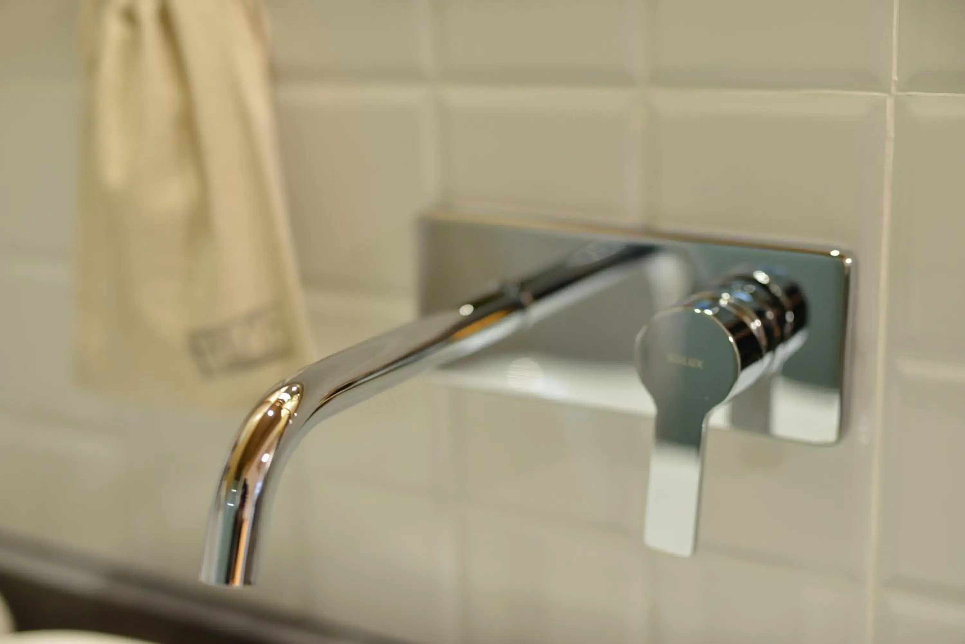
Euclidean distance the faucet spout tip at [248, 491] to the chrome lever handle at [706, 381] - 17.5 centimeters
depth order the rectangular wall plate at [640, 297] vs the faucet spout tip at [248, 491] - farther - the rectangular wall plate
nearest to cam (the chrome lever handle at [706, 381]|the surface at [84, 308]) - the chrome lever handle at [706, 381]
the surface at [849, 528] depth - 68.2 centimeters
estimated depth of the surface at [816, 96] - 64.9 centimeters
